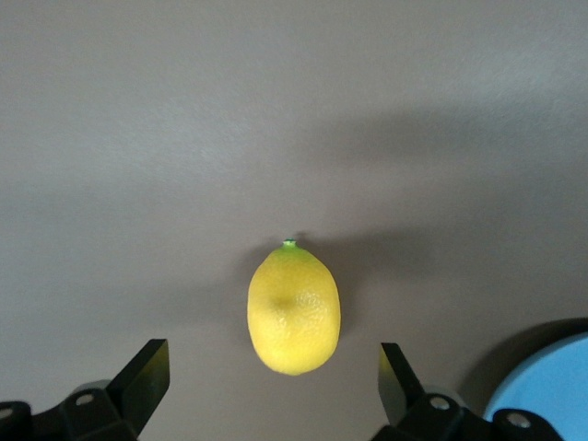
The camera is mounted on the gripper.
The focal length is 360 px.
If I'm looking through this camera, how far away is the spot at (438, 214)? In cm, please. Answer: 25.4
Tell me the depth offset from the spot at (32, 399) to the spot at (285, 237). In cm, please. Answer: -4.5
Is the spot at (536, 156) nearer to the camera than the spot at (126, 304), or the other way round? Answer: spot at (536, 156)
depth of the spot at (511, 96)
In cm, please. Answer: 23.4
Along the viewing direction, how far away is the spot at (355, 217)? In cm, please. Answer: 25.8
